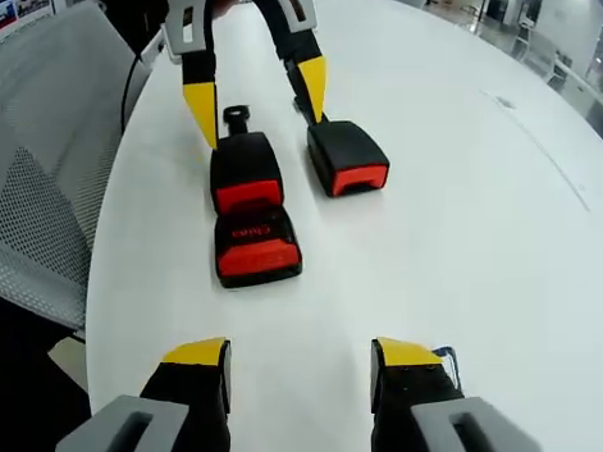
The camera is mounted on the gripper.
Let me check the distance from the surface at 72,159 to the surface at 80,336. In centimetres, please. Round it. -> 17cm.
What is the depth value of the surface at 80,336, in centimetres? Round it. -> 13cm.
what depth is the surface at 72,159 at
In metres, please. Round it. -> 0.19m.
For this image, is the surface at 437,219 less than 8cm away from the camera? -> No.
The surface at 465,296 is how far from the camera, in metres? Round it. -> 0.17m.
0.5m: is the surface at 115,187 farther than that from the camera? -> No.
